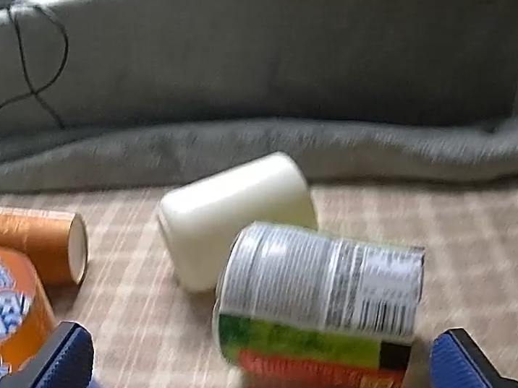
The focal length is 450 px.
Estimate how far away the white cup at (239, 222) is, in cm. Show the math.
Actual size: about 9.9 cm
Endpoints: (168, 248), (310, 197)
Size in the image = sqrt((310 - 168)^2 + (248 - 197)^2) = 151 px
Distance from the camera = focal length * actual size / size in the image = 450 * 9.9 / 151 = 29.5 cm
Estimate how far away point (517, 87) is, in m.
0.393
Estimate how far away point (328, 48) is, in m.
0.394
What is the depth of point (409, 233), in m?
0.344
